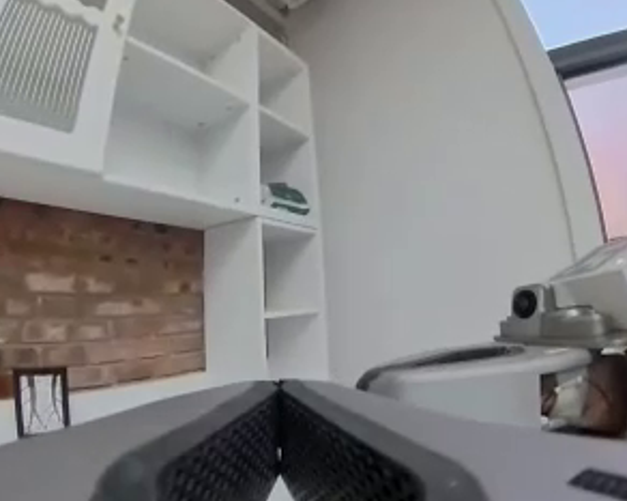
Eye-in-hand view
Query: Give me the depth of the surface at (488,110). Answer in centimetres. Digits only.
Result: 106
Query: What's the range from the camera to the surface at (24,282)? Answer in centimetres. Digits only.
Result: 59
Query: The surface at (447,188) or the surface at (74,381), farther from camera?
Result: surface at (447,188)
